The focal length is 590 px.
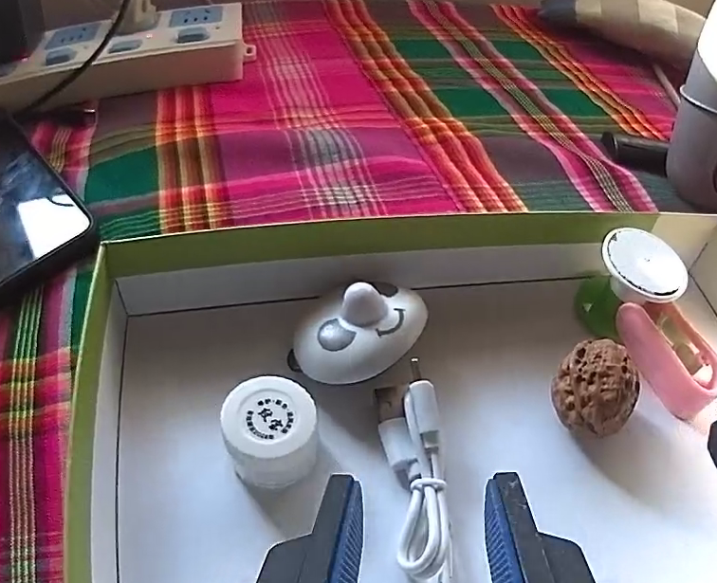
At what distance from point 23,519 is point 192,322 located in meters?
0.088

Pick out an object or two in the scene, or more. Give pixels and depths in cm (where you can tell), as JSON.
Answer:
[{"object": "coiled white USB cable", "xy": [420, 486]}, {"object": "shallow box", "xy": [93, 420], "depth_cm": 14.6}, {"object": "power strip", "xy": [63, 68], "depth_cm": 29.2}, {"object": "white dome-shaped gadget", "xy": [361, 332], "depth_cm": 17.2}, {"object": "white jar", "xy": [268, 431], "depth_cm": 15.1}]

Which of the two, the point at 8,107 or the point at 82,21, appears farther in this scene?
the point at 82,21

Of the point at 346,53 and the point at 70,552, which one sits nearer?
the point at 70,552

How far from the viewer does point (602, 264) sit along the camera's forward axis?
0.221 m

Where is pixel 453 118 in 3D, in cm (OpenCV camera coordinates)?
(5.1, -9.7, 31.2)

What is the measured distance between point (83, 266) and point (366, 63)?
22.1cm

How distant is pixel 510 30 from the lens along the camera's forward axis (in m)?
0.423

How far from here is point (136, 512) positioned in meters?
0.150

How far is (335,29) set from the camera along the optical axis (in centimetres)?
39.1

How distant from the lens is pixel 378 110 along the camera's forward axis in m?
0.312

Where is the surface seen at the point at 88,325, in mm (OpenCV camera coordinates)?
(-76, 8, 153)

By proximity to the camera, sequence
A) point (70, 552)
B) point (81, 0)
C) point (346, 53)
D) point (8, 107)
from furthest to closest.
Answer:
point (81, 0) > point (346, 53) > point (8, 107) > point (70, 552)

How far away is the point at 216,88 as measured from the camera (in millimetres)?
318

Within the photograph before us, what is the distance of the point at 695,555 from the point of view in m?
0.147

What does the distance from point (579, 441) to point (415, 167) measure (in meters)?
0.148

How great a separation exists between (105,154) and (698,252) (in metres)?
0.283

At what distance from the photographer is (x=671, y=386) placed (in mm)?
179
